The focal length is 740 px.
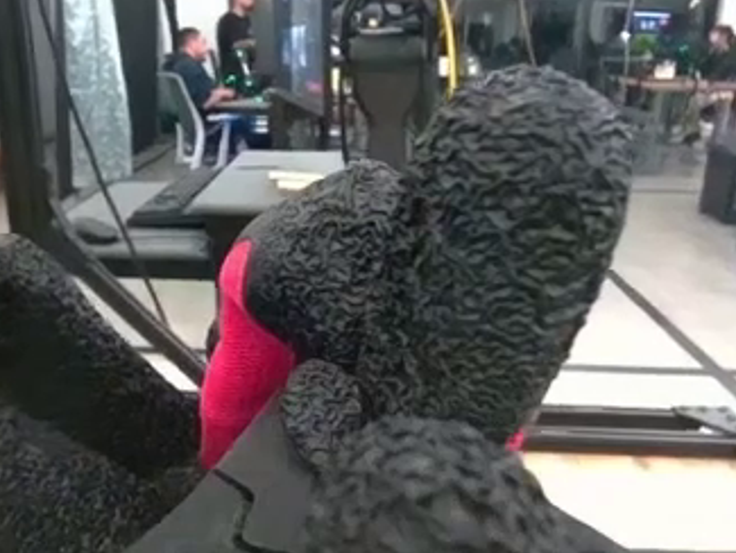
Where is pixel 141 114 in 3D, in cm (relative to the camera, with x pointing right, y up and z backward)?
(-167.2, 119.2, -522.3)

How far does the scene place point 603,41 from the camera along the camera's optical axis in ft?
19.575

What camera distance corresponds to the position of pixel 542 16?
597.4 centimetres

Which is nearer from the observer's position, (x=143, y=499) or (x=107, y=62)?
(x=143, y=499)

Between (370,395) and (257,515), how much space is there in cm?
2.4

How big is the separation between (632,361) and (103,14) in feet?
13.926

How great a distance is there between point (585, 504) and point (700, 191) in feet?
17.511

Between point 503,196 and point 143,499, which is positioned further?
point 143,499

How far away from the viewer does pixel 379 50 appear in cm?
71.4

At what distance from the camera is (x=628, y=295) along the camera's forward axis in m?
3.896

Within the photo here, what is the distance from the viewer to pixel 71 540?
9.2 centimetres

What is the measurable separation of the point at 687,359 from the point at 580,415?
8.503ft

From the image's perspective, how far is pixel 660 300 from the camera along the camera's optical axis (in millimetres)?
3828

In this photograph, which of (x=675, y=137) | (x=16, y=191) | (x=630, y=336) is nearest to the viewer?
(x=16, y=191)

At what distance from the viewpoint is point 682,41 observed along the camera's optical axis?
19.195 feet

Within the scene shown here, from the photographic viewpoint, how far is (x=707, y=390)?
2920 mm

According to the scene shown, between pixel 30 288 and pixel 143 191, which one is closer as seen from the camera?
pixel 30 288

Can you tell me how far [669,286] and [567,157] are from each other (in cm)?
426.2

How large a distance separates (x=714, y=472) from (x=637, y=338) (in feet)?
8.902

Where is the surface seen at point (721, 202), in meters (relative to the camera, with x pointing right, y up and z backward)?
(2.331, 0.491, -5.274)

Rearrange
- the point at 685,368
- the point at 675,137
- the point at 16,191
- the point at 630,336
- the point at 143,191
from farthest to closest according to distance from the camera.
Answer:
the point at 675,137, the point at 630,336, the point at 685,368, the point at 143,191, the point at 16,191

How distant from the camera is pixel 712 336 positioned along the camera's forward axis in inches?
134.16

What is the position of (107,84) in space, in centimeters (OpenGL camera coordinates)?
(-187.1, 137.5, -505.5)
